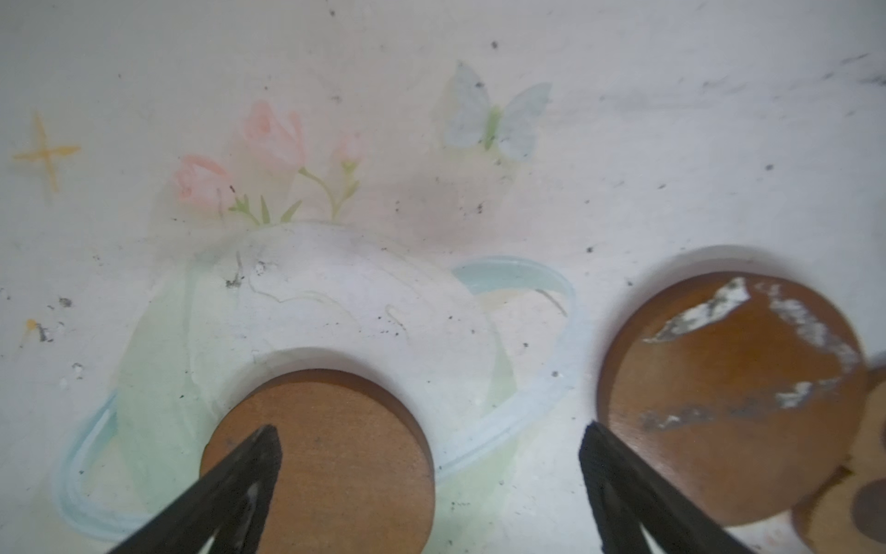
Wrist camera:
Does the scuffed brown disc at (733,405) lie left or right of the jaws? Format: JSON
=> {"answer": "right"}
